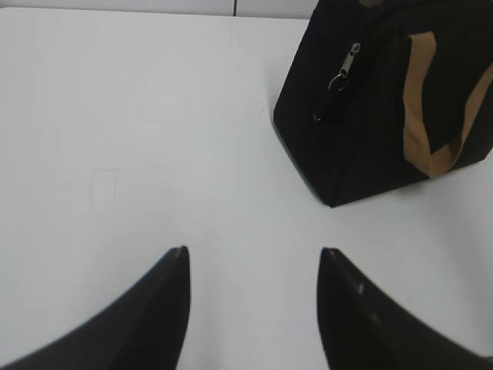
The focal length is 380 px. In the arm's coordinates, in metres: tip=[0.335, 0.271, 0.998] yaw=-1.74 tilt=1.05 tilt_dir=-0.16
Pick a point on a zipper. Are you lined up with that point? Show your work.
Zipper: pixel (344, 71)
Where the gripper would land, going straight down: below the picture
Error right in the picture ≈ 0.087 m
Error up in the picture ≈ 0.255 m
Picture right, in the arm's axes = (cos(yaw), sin(yaw)) = (cos(-1.74), sin(-1.74)) = (-0.168, -0.986)
Picture up, in the arm's axes = (-sin(yaw), cos(yaw)) = (0.986, -0.168)
Move = error right × picture right + error up × picture up = 0.087 × (-0.168, -0.986) + 0.255 × (0.986, -0.168) = (0.237, -0.129) m
Target = tip + move = (0.335, 0.271) + (0.237, -0.129) = (0.572, 0.142) m
Distance to move = √(0.237² + (-0.129)²) = 0.270 m
Lined up (within 0.02 m)? 0.270 ≥ 0.02, so no
